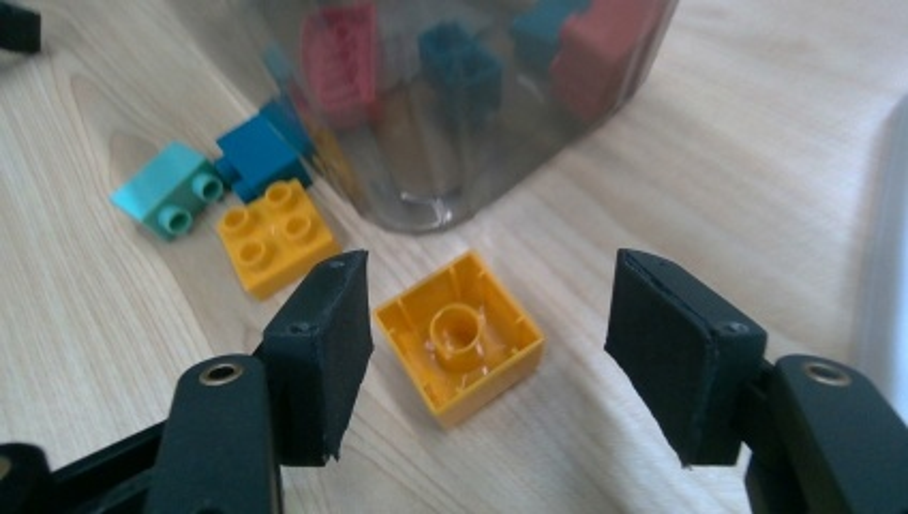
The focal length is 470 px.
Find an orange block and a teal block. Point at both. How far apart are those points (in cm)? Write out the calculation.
Orange block: at (275, 234), depth ~ 15.3 cm
Teal block: at (174, 187), depth ~ 16.1 cm
Gap in the image plane ~ 4.2 cm
Depth gap = 16.1 - 15.3 = 0.8 cm
Distance = sqrt(gap in the image plane**2 + depth gap**2) = sqrt(4.2**2 + 0.8**2) = 4.3 cm
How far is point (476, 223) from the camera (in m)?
0.156
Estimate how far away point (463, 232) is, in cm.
15.5
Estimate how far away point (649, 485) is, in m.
0.112
